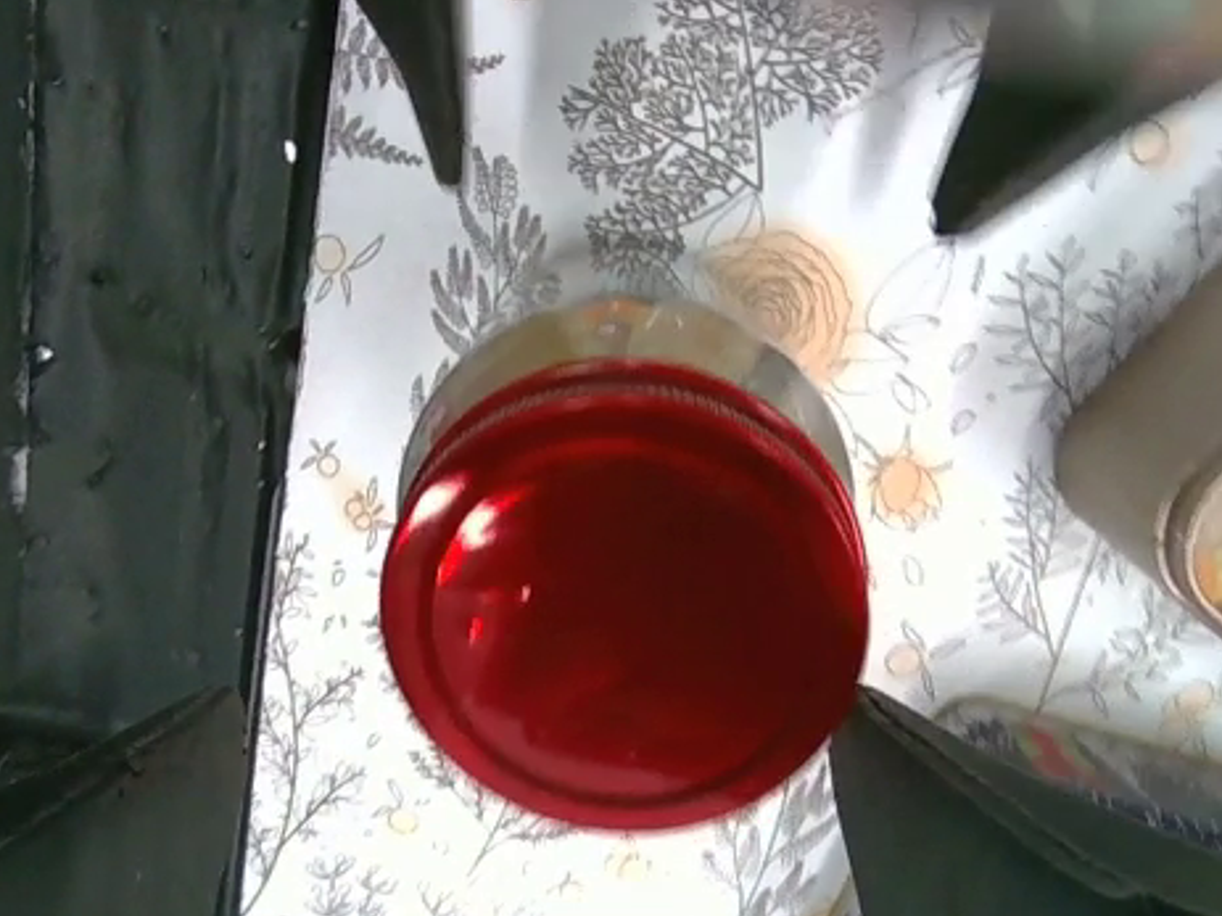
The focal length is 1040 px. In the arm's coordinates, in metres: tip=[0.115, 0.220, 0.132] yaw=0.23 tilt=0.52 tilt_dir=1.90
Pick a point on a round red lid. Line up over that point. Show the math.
Round red lid: pixel (621, 589)
Going straight down, the gripper lands at: (537, 709)
Error right in the image ≈ 0.011 m
Error up in the image ≈ 0.025 m
Image right, in the arm's axes = (cos(yaw), sin(yaw)) = (cos(0.23), sin(0.23)) = (0.974, 0.228)
Image up, in the arm's axes = (-sin(yaw), cos(yaw)) = (-0.228, 0.974)
Move = error right · image right + error up · image up = 0.011 · (0.974, 0.228) + 0.025 · (-0.228, 0.974) = (0.005, 0.027) m
Target = tip + move = (0.115, 0.220) + (0.005, 0.027) = (0.120, 0.247) m
Distance to move = √(0.005² + 0.027²) = 0.027 m
Lined up before moving (within 0.02 m)? 0.027 ≥ 0.02, so no
